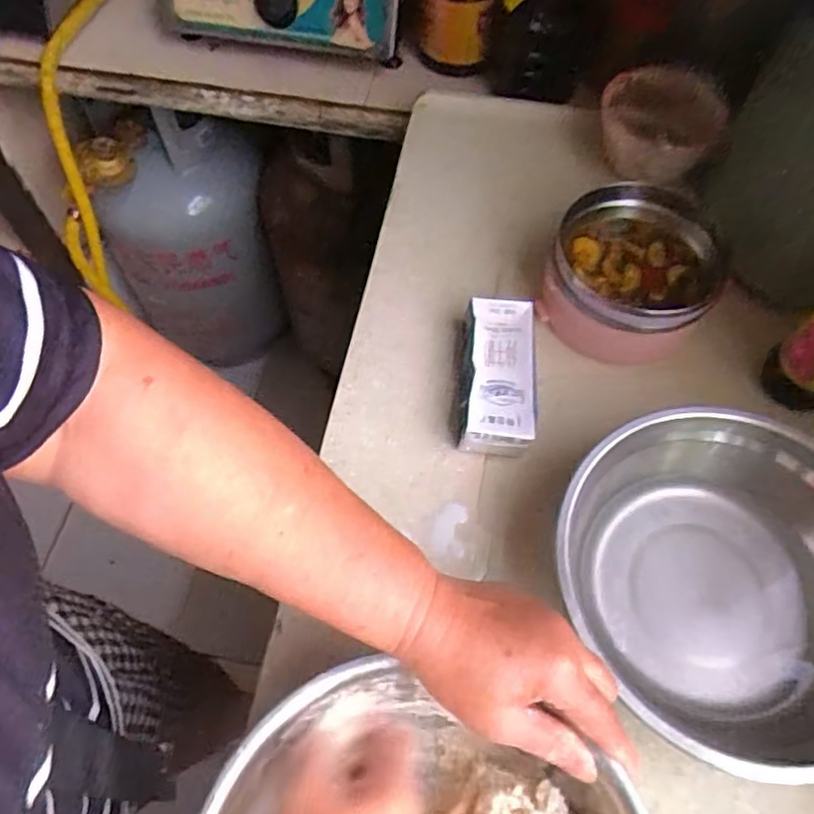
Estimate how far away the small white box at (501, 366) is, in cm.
52.6
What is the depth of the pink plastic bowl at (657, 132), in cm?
63.4
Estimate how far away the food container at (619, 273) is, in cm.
55.6
